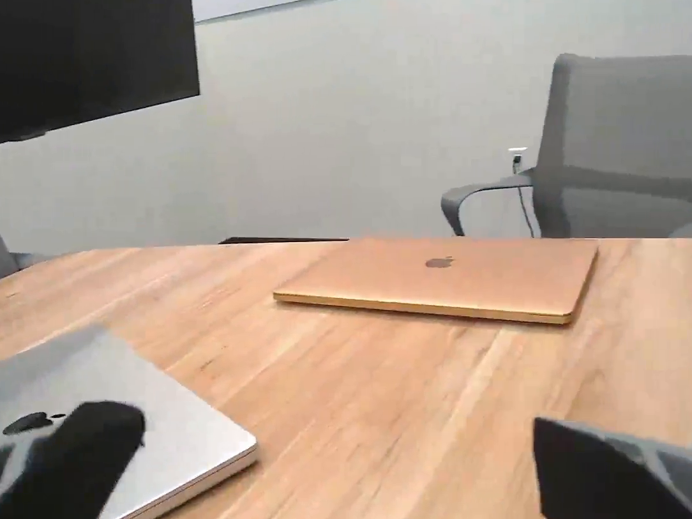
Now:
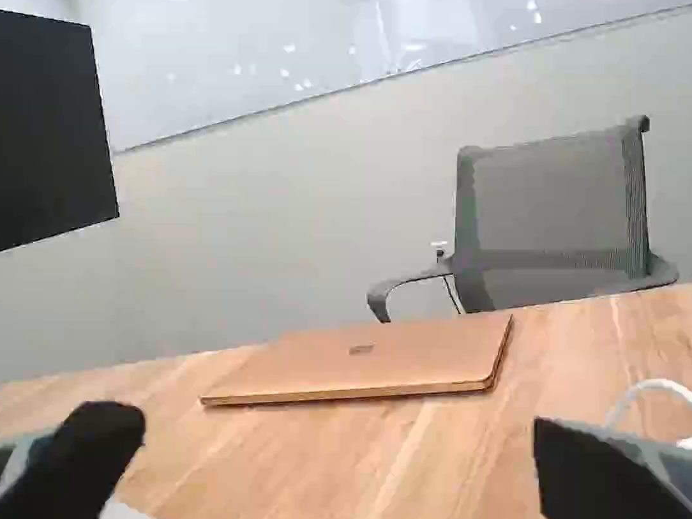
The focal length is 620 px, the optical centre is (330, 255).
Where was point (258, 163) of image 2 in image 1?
[339, 45]
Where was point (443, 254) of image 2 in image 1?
[521, 162]
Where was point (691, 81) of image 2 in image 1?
out of view
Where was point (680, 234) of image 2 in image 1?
out of view
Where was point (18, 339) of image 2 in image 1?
[90, 204]
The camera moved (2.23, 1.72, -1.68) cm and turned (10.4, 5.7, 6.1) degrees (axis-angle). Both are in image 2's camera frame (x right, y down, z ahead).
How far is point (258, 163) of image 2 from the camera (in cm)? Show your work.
In image 1: (339, 45)
Lens distortion: small
Without the rotation = (339, 45) rotated by (-10.4, -5.7, -6.1) degrees = (262, 167)
Disparity in x = 262 - 258 = 4 px, too small to triangulate
Estimated depth: about 264.6 cm
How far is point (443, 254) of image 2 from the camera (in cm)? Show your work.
In image 1: (521, 162)
Lens distortion: small
Without the rotation = (521, 162) rotated by (-10.4, -5.7, -6.1) degrees = (449, 260)
Disparity in x = 449 - 443 = 6 px, too small to triangulate
Estimated depth: about 243.5 cm
